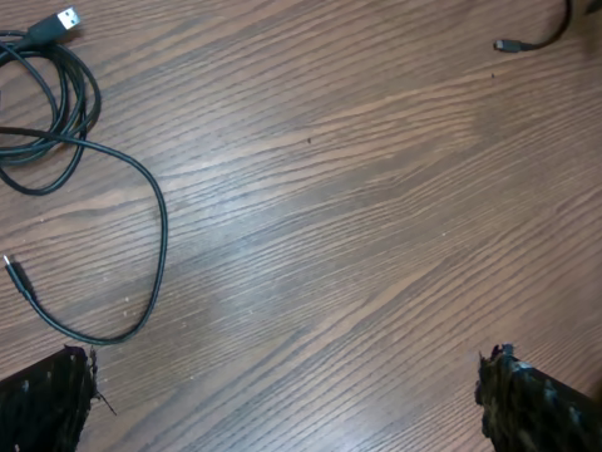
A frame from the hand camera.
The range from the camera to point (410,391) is 14.4 in.
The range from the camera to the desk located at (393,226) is 14.9 in.
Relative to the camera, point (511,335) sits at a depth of 15.7 in.
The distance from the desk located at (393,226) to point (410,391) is 5.9 in.
